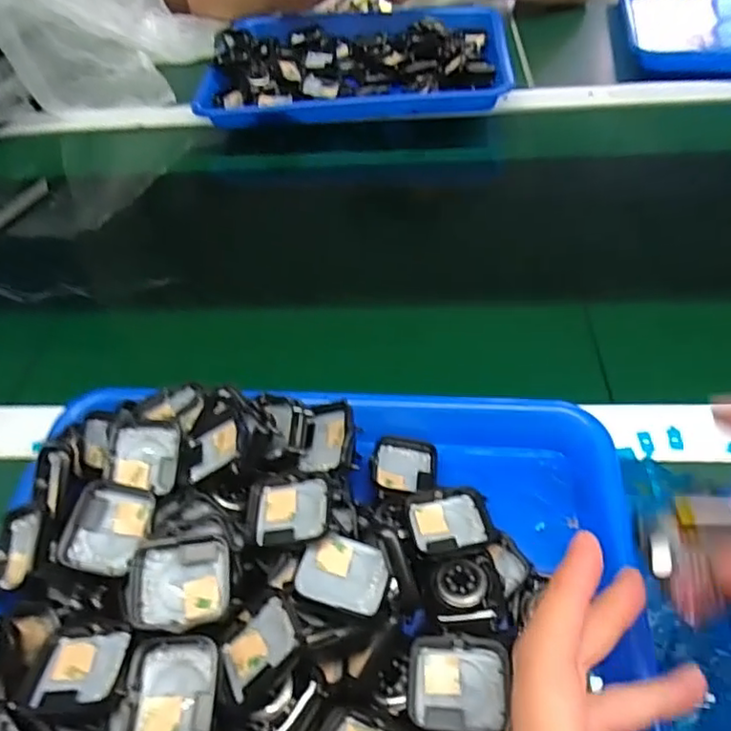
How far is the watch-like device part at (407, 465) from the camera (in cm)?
35.7
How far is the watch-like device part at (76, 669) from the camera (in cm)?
26.1
